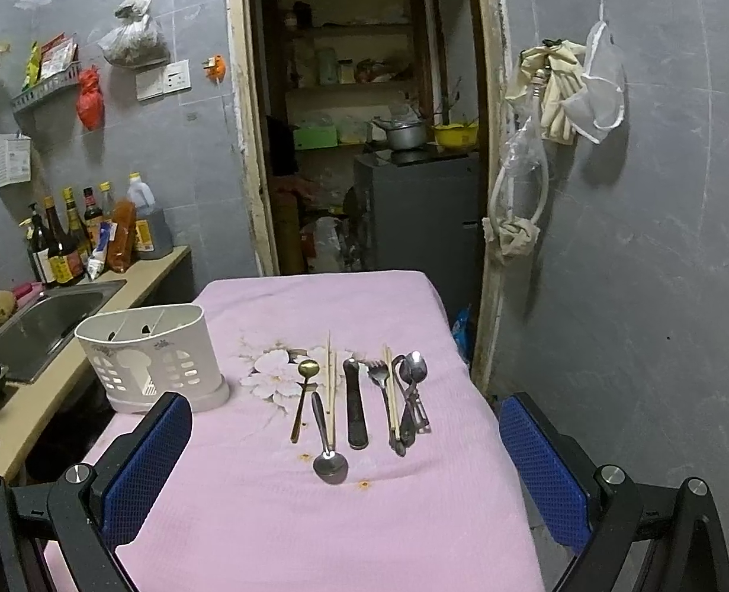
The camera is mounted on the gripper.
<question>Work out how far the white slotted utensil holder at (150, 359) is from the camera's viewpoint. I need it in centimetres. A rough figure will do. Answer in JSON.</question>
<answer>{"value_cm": 36}</answer>
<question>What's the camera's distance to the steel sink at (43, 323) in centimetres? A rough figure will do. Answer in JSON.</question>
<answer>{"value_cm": 72}</answer>
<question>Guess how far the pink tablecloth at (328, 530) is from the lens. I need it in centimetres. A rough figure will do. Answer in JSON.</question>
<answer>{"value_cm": 28}</answer>
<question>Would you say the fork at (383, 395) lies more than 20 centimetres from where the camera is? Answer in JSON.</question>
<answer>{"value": true}</answer>
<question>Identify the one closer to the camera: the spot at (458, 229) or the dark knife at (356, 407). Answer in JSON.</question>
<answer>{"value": "dark knife at (356, 407)"}</answer>
